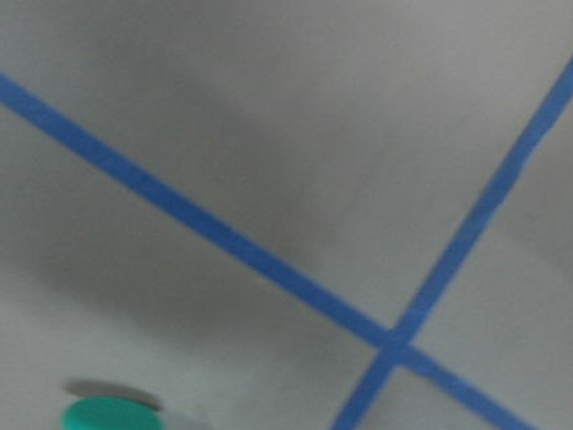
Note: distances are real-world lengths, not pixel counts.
straight-line distance the spot at (257,179) to the spot at (495,85): 10.3 cm
sensor-to-spot at (117,249) distance: 24.4 cm
viewer distance to the spot at (257,179): 25.0 cm
estimated 3D distance, the spot at (3,182) to the spot at (377,230): 14.5 cm
distance camera to the spot at (377,230): 25.5 cm
point-to-point distance the spot at (117,249)–the spot at (419,202): 12.1 cm
the spot at (3,182) range from camera: 23.9 cm
